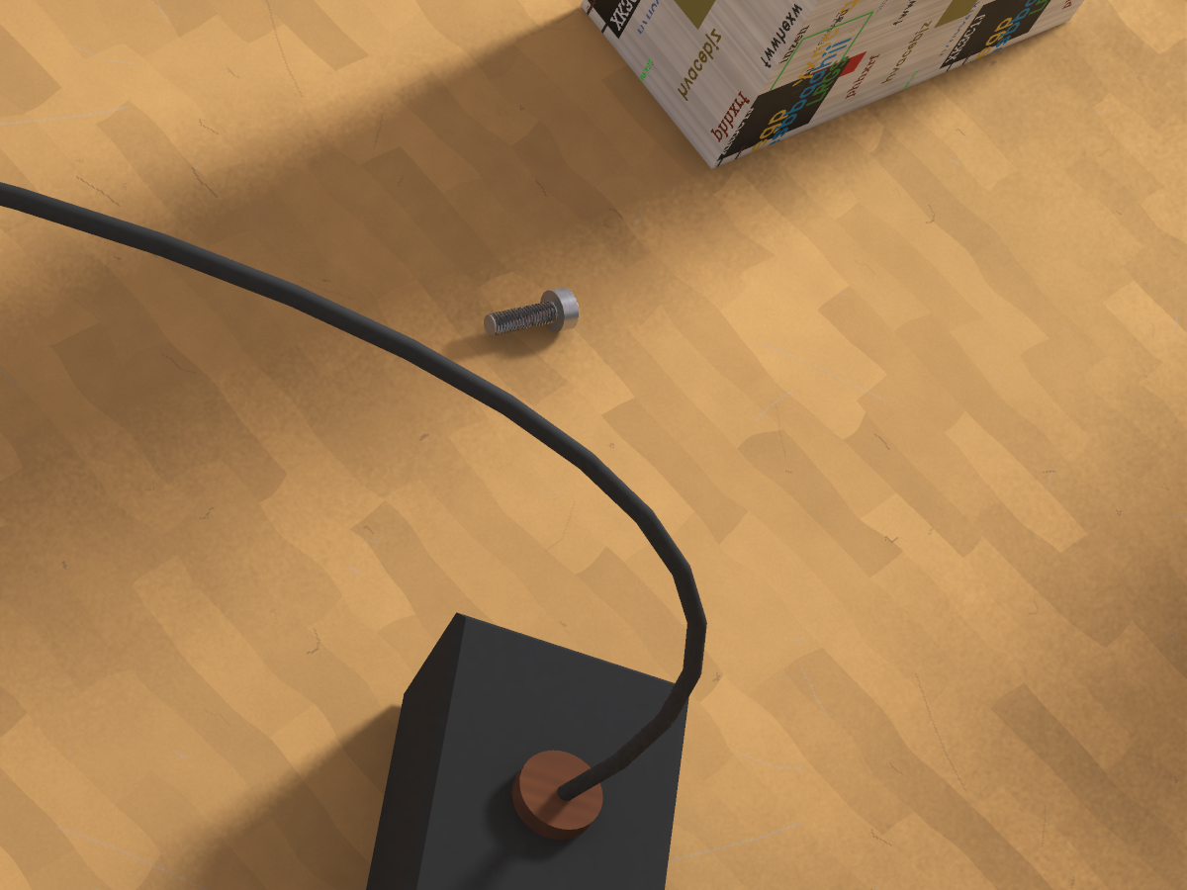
pixel <862, 564> camera depth - 85 centimeters
pixel <1058, 98> z distance from camera - 99 centimeters
the bolt at pixel <546, 312> depth value - 85 centimeters
closer to viewer pixel <996, 207> vs pixel <251, 462> - pixel <251, 462>
pixel <492, 881> camera range - 71 centimeters
more remote of pixel <466, 683> and pixel <743, 167> - pixel <743, 167>
